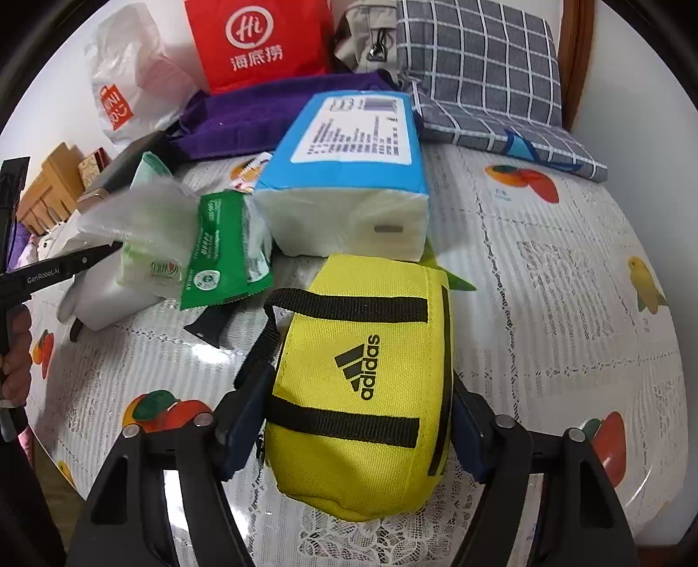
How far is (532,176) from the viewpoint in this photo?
0.679 feet

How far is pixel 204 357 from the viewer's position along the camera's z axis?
133 millimetres

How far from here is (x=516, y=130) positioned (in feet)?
0.72

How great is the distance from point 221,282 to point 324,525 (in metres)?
0.14

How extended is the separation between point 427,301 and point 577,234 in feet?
0.60

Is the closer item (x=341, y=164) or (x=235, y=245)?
(x=341, y=164)

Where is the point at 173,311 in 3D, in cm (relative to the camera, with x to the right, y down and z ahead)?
(-12.1, 1.0, 14.9)

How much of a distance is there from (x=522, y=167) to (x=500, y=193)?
73 mm

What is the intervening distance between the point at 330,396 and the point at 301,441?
20 mm

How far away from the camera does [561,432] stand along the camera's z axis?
3.83 inches

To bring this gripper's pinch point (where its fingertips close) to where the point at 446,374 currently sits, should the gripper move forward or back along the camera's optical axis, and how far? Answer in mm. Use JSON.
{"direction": "back", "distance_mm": 37}

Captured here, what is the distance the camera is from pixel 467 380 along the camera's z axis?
12.0 centimetres

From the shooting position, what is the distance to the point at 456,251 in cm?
16.2

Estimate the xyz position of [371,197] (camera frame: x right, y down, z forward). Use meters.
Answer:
(0.008, -0.046, 0.119)

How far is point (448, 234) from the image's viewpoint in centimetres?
16.9

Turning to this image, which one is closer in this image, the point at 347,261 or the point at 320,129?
the point at 347,261

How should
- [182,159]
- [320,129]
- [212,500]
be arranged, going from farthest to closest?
[182,159] → [320,129] → [212,500]

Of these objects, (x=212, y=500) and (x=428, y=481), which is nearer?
(x=212, y=500)

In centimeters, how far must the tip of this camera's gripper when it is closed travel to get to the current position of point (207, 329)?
8.9

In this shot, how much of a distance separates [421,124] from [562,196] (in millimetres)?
159

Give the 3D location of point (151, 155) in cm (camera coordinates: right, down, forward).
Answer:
(-19.8, -13.7, 17.8)

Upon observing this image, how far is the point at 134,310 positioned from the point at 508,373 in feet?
0.82

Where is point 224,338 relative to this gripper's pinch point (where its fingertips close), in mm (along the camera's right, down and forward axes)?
(-74, -13, 9)

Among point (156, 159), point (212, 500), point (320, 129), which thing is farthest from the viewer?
point (156, 159)

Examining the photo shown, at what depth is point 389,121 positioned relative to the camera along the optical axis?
0.15 metres

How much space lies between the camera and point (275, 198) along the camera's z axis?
0.12m

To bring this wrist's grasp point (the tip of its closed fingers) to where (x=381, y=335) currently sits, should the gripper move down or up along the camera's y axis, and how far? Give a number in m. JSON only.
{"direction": "up", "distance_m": 0.021}
